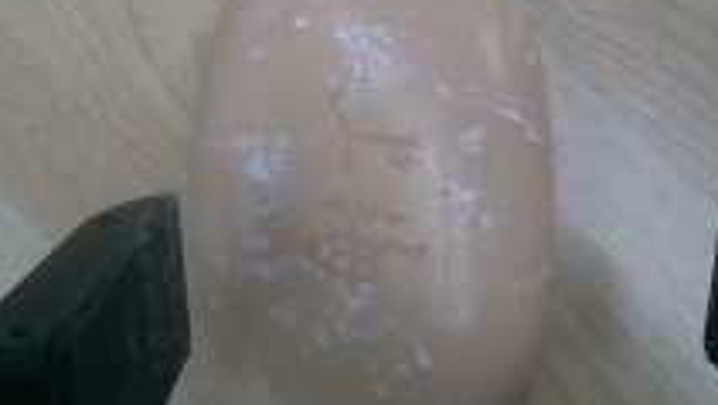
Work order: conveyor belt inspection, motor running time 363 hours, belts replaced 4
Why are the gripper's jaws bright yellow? They aren't yellow; they're black.
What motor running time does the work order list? The work order lists a motor running time of 363 hours.
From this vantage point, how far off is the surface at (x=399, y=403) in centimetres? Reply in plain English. The distance from the camera to the surface at (x=399, y=403) comes out to 10.7 centimetres.
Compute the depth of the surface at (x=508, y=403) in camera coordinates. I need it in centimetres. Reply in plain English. The scene depth at the surface at (x=508, y=403) is 11.3 centimetres.
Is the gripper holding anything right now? It doesn't seem to be, as there is a clear gap between the right jaw and the rounded item lying between the jaws.
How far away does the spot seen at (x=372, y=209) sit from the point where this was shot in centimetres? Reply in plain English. From where the picture was taken, the spot seen at (x=372, y=209) is about 10.8 centimetres away.
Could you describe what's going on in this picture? A rounded, tan item with shiny whitish patches and some brown markings lies on a light wood-grain surface. Dark gripper jaws show at the left and right edges of the view. The picture is rather blurry.
